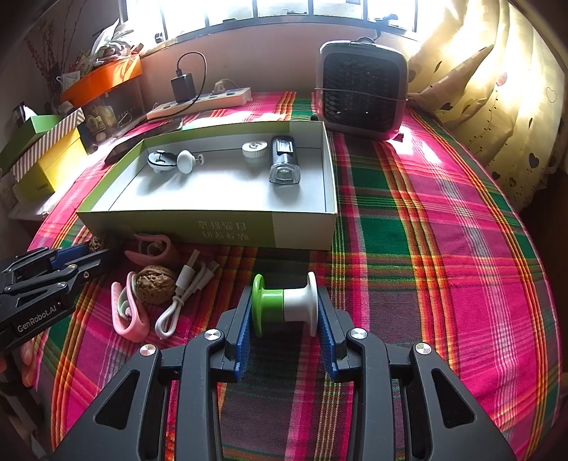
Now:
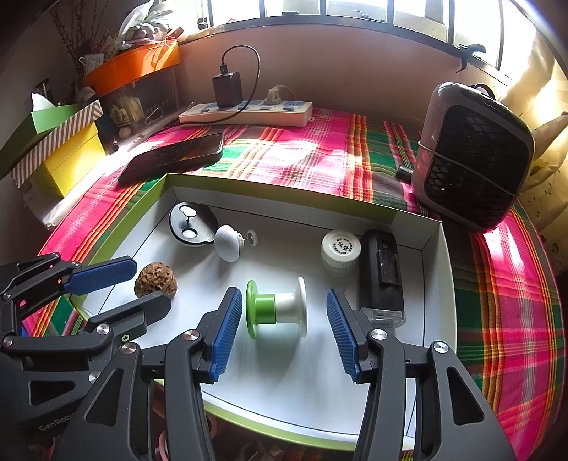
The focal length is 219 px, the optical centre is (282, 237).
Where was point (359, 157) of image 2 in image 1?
[283, 114]
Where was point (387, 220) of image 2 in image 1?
[286, 131]
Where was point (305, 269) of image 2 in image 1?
[235, 167]
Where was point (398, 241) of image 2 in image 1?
[298, 143]
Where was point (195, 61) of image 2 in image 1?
[155, 71]
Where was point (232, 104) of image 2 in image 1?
[188, 98]
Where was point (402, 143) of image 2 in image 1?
hidden
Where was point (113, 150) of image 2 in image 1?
[94, 150]
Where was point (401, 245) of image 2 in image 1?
[304, 147]
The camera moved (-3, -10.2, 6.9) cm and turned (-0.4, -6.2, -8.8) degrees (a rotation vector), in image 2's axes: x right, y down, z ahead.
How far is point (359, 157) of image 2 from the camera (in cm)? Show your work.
Match in image 1: (283, 114)
Lens distortion: too large to triangulate
Depth by eye ≈ 25.3 cm
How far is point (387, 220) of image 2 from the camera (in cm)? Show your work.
Match in image 1: (286, 131)
Lens distortion: too large to triangulate
Depth by eye ≈ 14.6 cm
